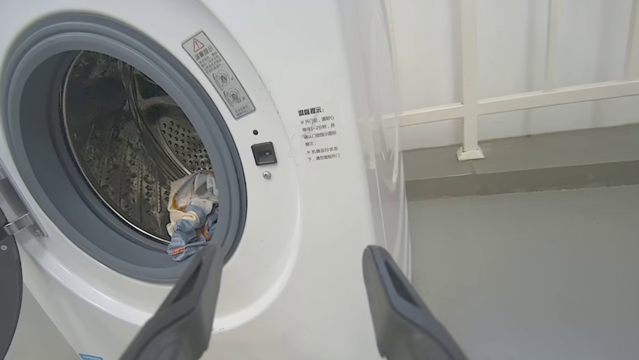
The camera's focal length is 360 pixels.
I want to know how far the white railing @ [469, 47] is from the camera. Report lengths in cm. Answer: Estimated at 95cm.
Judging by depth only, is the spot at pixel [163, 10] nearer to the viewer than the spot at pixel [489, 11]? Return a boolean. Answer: True
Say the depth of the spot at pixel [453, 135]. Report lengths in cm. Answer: Roughly 108cm.
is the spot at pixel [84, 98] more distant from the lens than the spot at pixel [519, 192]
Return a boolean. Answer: False
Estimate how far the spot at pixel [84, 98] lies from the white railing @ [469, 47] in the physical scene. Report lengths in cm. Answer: I get 88cm.
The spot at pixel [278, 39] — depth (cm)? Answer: It's 27cm away.
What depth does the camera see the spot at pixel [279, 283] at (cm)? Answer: It's roughly 38cm from the lens.
